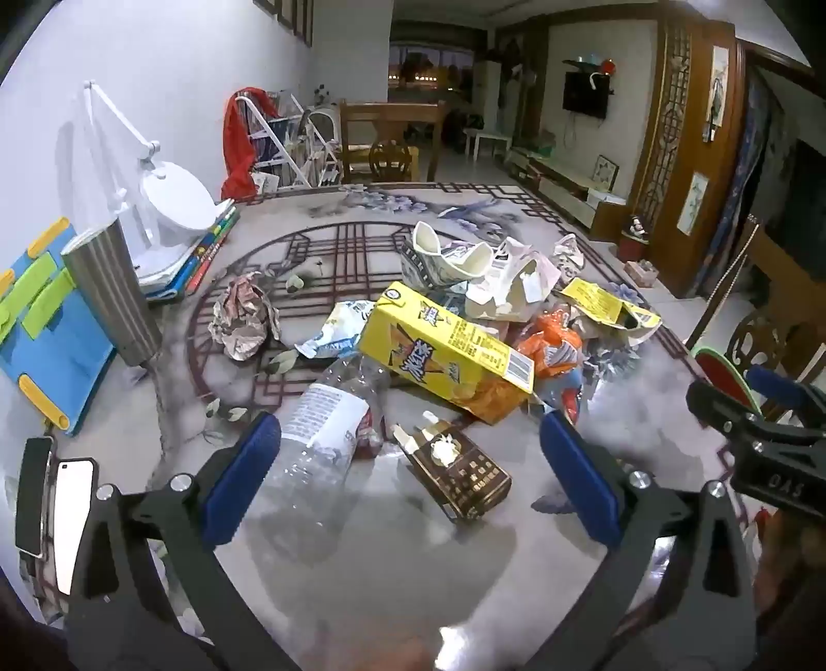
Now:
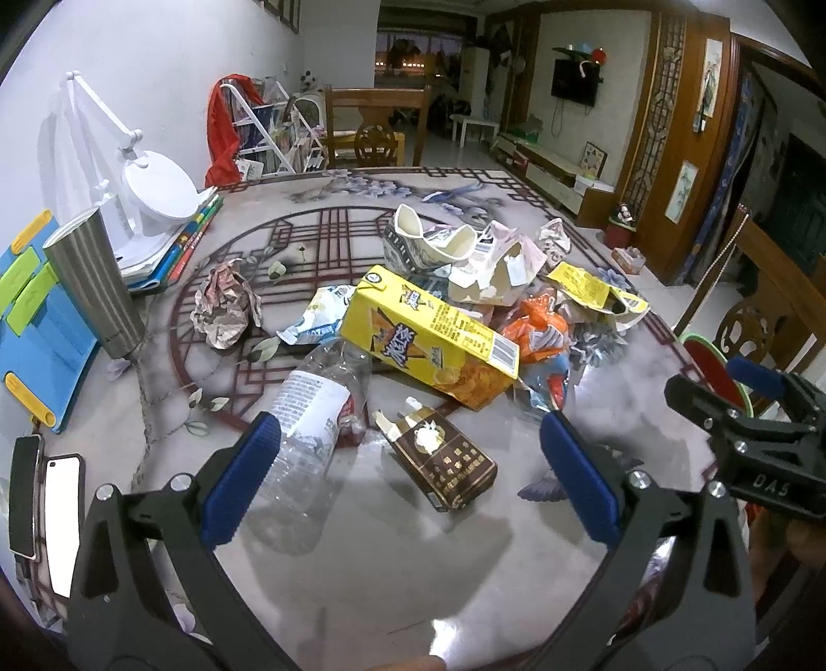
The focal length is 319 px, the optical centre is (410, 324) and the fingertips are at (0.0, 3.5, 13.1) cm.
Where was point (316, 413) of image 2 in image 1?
[335, 425]
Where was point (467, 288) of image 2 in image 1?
[484, 304]
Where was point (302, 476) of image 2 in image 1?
[320, 486]
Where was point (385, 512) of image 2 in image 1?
[400, 522]
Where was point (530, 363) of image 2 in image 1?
[544, 378]
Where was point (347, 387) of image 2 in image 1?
[366, 400]
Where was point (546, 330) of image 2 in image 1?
[560, 346]
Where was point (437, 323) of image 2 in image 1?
[454, 339]
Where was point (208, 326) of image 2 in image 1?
[227, 338]
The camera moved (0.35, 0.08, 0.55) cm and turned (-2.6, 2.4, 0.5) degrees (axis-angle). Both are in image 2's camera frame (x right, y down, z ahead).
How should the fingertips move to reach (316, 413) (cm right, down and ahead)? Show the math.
Match in image 1: (335, 425)
Lens distortion: small
Corrected for the turn = (335, 425) rotated by (2.6, -2.4, -0.5) degrees = (323, 411)
Parallax in x = 323 − 316 = 7 px, too small to triangulate
Estimated depth ≈ 18.6 cm
Right of the camera ≈ -5.8 cm
Down from the camera ≈ 5.6 cm
From the fingertips = (right, down, depth) − fingertips = (-5.8, 5.6, 18.6) − (0.0, 3.5, 13.1) = (-5.8, 2.1, 5.5) cm
Between the fingers? no
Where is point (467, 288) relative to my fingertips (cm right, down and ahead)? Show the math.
Match in image 1: (484, 304)
Lens distortion: small
Corrected for the turn = (484, 304) rotated by (2.6, -2.4, -0.5) degrees = (470, 289)
Parallax in x = 470 − 467 = 3 px, too small to triangulate
Estimated depth ≈ 24.8 cm
Right of the camera = (x − centre x) × depth / focal length = (467 − 410) × 24.8 / 319 = 4.4 cm
Down from the camera = (y − centre y) × depth / focal length = (288 − 324) × 24.8 / 319 = -2.8 cm
From the fingertips = (right, down, depth) − fingertips = (4.4, -2.8, 24.8) − (0.0, 3.5, 13.1) = (4.4, -6.3, 11.7) cm
Between the fingers? no
